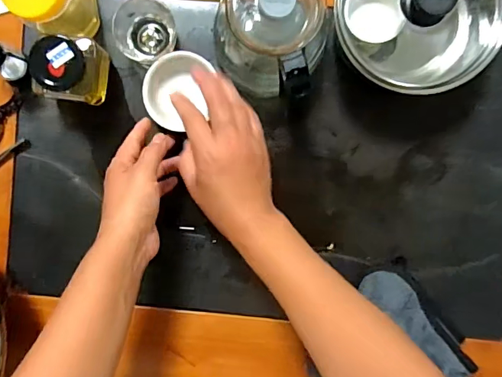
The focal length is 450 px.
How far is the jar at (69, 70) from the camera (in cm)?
50.2
